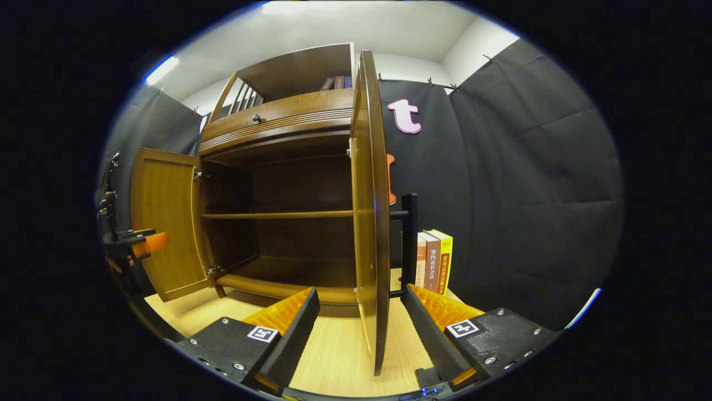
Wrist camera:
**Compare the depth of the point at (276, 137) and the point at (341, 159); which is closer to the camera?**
The point at (276, 137) is in front.

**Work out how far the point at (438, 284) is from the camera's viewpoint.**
45.1 cm, roughly.

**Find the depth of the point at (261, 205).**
79.0 cm from the camera.

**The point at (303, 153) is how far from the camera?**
I'd estimate 63.7 cm.

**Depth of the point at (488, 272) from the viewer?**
The camera is 75.9 cm from the point at (488, 272).

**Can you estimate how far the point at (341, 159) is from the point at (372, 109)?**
approx 65.6 cm

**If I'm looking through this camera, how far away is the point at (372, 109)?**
I'd say 12.2 cm.

